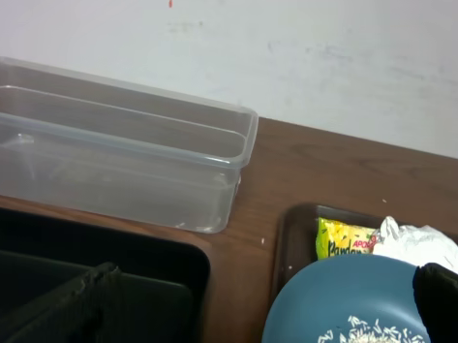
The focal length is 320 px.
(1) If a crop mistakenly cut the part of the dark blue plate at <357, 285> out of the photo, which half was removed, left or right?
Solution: right
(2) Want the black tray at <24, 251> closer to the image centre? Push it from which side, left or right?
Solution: left
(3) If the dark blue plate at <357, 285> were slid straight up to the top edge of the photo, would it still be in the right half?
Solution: yes
